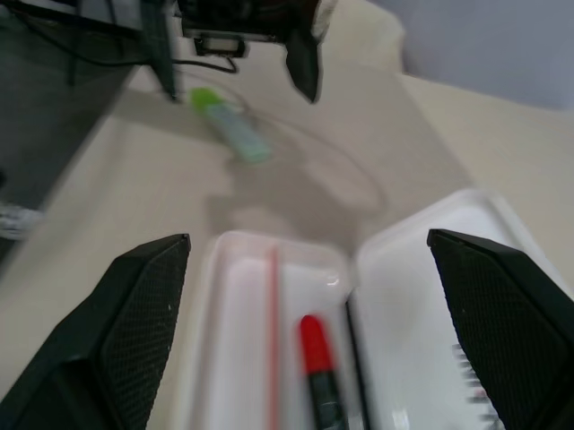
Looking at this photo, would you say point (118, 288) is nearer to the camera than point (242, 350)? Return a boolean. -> True
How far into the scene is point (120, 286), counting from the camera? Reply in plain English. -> Around 6.7 cm.
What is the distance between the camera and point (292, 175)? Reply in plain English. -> Roughly 31.8 cm.
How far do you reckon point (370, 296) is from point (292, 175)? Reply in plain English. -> Estimated: 14.3 cm.
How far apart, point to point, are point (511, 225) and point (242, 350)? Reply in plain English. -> Approximately 15.2 cm.
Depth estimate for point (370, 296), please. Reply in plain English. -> It's about 21.2 cm away.
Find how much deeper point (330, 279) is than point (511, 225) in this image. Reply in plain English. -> Point (330, 279) is farther by 5.7 cm.
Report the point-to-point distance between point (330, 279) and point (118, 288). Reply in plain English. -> It's about 18.0 cm.
